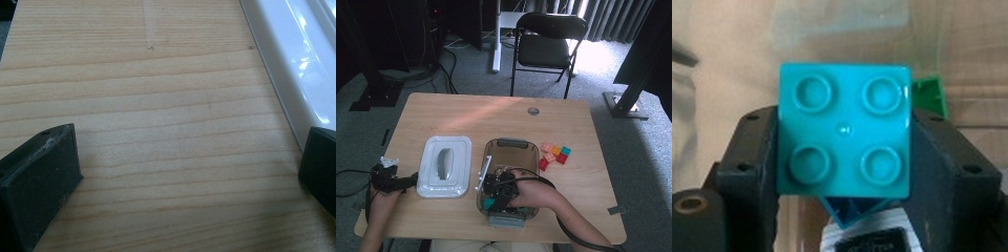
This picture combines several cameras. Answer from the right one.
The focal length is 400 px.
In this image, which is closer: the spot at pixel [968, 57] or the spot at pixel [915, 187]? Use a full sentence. The spot at pixel [968, 57] and the spot at pixel [915, 187] differ in depth, and the closer of them is the spot at pixel [915, 187].
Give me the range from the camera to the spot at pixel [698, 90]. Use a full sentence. From where the picture was taken, the spot at pixel [698, 90] is about 0.181 metres away.
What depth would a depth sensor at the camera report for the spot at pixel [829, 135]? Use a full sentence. Seen from the camera, the spot at pixel [829, 135] lies at a depth of 0.099 metres.
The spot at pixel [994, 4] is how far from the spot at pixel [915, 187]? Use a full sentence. Going straight from the spot at pixel [915, 187] to the spot at pixel [994, 4] covers 0.111 metres.
